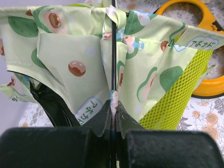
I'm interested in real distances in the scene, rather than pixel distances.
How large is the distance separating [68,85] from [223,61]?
472 millimetres

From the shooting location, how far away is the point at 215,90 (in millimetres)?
388

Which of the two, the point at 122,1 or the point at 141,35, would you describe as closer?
the point at 141,35

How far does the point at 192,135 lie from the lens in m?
0.033

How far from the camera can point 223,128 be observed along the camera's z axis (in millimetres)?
367

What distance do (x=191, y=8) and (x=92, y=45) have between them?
0.542m

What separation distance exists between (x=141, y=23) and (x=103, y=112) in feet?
0.306

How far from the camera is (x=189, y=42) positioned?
0.169m

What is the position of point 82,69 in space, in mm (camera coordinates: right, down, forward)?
(-30, -15, 151)

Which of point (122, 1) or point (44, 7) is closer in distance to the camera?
point (44, 7)

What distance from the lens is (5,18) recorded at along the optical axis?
144mm

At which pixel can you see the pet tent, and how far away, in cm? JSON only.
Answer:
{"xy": [89, 58], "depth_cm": 14.6}

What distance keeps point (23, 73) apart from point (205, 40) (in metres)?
0.204

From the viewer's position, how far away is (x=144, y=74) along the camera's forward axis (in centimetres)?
16.3

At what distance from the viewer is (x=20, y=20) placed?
144mm

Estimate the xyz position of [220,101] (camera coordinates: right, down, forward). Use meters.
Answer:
(0.299, 0.048, 0.391)

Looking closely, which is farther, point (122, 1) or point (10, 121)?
point (122, 1)

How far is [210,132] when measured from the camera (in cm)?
37.1
